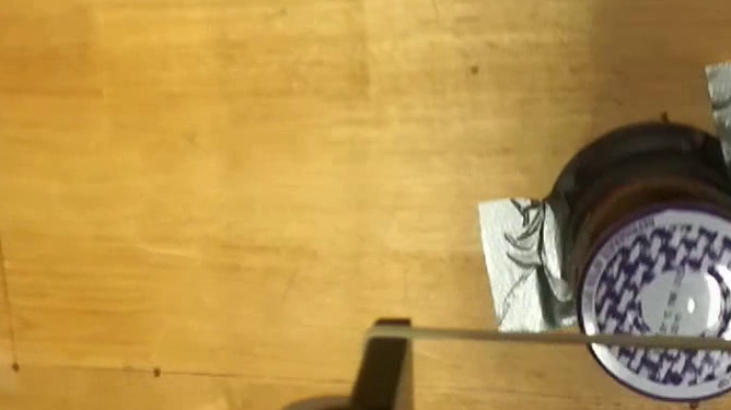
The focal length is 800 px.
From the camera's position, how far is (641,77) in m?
0.367

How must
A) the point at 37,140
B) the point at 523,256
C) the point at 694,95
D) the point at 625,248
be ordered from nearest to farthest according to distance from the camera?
the point at 625,248
the point at 694,95
the point at 523,256
the point at 37,140

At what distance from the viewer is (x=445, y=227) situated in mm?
404

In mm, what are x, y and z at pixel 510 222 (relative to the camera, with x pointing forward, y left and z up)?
(393, -72, -9)

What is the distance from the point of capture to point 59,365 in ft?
1.579

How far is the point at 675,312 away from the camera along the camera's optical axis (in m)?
0.245

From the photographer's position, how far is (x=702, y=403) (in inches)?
15.01

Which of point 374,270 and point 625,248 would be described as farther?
point 374,270

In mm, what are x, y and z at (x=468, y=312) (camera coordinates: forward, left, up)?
(407, -53, -55)

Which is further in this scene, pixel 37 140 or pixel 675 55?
pixel 37 140

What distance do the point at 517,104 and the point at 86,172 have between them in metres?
0.235

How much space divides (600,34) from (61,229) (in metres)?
0.306

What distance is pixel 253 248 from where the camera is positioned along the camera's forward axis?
1.430 ft

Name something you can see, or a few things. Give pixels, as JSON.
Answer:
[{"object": "pale rubber band", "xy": [483, 336]}]

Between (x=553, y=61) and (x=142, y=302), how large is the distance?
10.09 inches

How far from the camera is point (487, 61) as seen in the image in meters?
0.386

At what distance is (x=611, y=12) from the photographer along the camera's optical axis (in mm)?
367

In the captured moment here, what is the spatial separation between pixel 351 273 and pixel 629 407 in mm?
159
